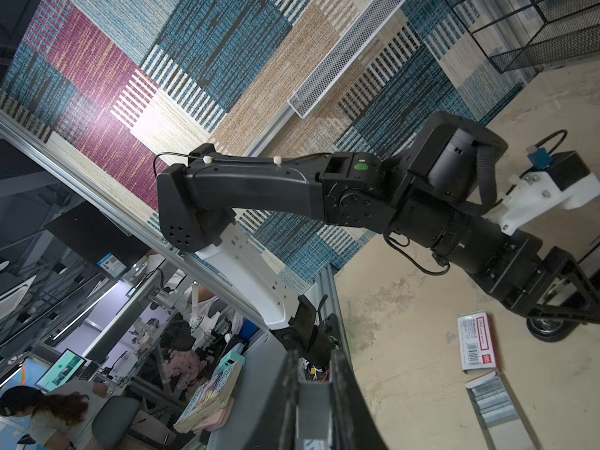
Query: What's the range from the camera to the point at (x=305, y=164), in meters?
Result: 0.293 m
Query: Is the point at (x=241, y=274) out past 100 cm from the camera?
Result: Nope
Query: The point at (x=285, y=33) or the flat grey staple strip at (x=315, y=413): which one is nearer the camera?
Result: The flat grey staple strip at (x=315, y=413)
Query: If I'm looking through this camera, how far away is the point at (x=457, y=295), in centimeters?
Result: 38.5 cm
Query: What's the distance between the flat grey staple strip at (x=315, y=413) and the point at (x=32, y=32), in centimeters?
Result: 95.8 cm
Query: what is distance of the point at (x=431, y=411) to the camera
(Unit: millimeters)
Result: 315 mm
